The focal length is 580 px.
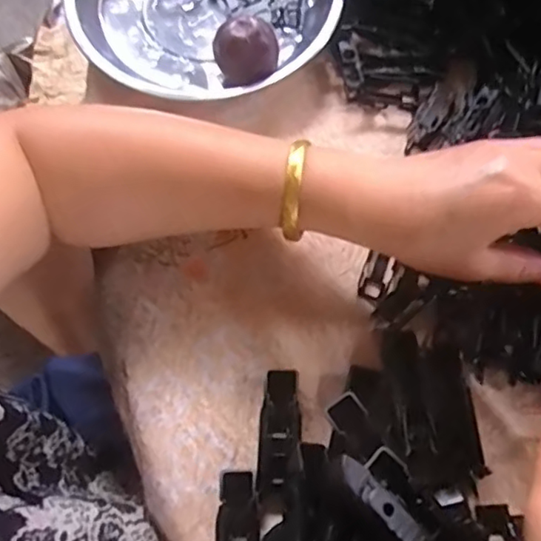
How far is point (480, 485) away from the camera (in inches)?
12.28

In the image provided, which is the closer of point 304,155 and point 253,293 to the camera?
point 304,155

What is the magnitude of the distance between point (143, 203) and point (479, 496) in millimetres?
242

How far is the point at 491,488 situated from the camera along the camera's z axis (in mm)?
311

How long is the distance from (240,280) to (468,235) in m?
0.139

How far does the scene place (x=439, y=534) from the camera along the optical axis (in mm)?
278

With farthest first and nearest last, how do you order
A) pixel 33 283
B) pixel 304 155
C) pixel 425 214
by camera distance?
pixel 33 283
pixel 304 155
pixel 425 214

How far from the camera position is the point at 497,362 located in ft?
1.081

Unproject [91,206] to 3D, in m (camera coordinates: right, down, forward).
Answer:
(-0.098, -0.036, 0.321)

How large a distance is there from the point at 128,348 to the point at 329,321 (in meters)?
0.118

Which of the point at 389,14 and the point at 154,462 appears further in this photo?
the point at 389,14

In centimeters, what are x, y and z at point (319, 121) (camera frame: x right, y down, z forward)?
(3.4, -10.1, 38.6)

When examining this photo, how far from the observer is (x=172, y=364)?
338mm

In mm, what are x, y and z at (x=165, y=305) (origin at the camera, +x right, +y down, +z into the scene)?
(-63, 20, 351)

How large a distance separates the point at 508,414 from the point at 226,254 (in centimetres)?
18.8

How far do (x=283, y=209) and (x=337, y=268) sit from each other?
7.2 cm

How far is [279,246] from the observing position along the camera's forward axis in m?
0.353

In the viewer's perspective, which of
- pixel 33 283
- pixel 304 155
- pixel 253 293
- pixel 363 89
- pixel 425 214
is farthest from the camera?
pixel 33 283

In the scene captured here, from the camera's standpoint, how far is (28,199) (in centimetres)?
29.4

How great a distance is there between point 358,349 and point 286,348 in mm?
42

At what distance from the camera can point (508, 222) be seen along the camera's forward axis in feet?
0.881

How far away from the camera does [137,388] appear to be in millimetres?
335
